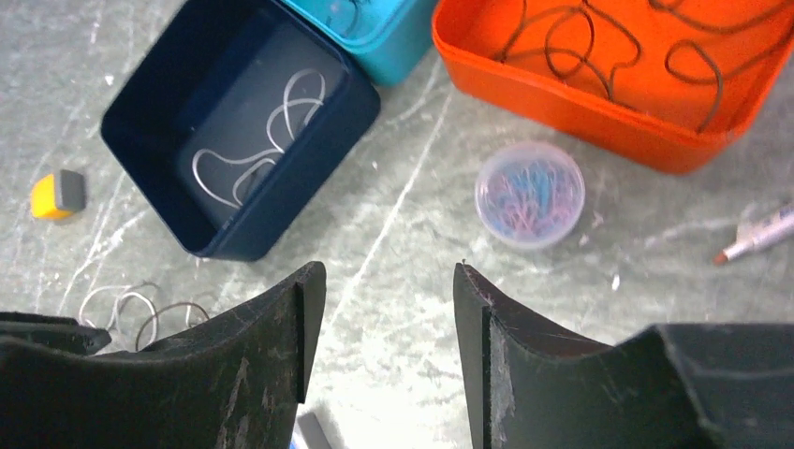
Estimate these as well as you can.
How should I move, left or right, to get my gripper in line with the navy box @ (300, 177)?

Left

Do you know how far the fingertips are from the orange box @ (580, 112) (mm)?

161 mm

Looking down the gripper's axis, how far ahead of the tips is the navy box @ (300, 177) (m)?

0.14 m

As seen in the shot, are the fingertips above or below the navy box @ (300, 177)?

Below

